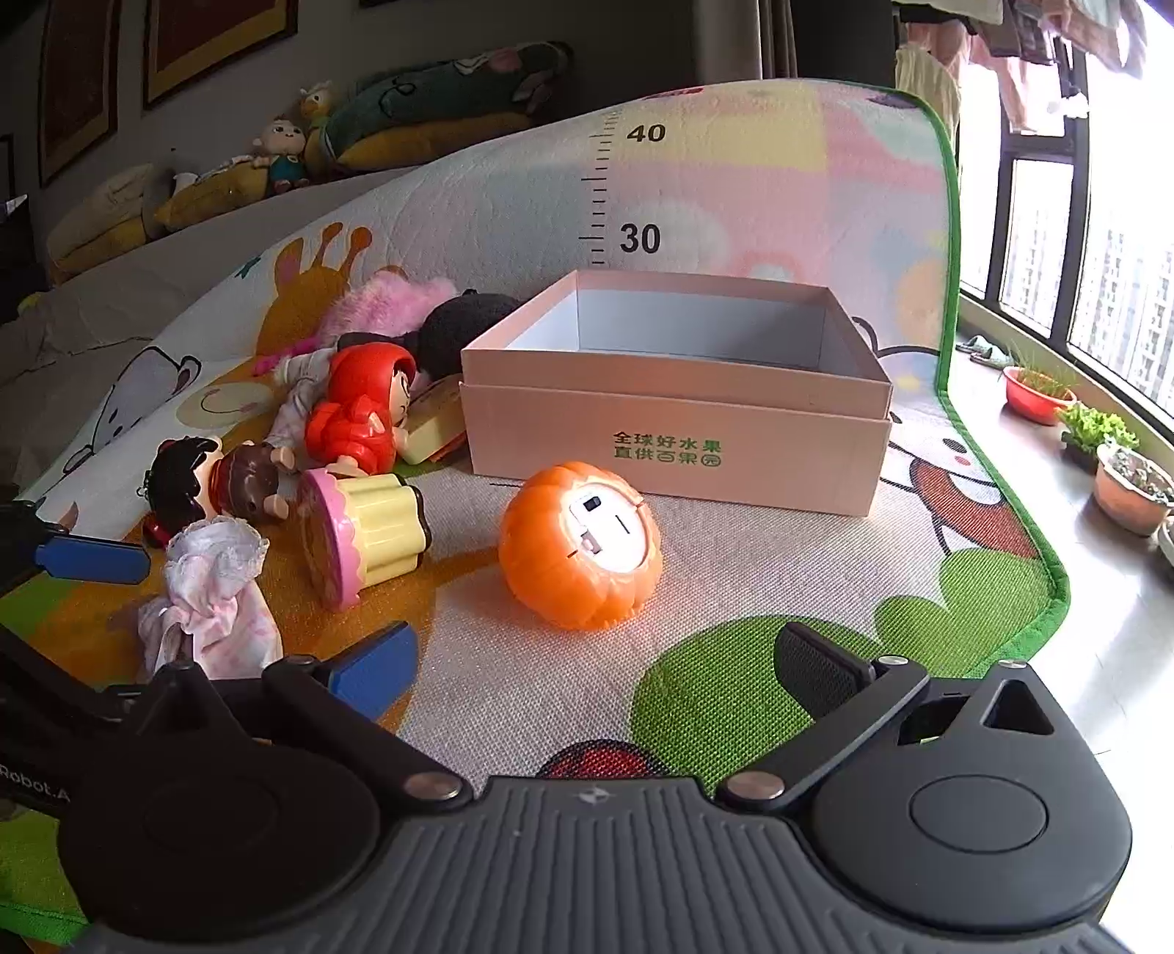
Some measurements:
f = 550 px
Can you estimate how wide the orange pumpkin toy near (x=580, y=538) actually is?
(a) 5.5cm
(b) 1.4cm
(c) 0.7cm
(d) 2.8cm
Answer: a
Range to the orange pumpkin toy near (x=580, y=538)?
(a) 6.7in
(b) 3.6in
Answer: a
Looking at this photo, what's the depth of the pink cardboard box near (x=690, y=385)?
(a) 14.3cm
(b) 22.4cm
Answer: b
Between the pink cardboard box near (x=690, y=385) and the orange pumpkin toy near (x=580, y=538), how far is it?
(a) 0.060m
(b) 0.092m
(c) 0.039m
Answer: b
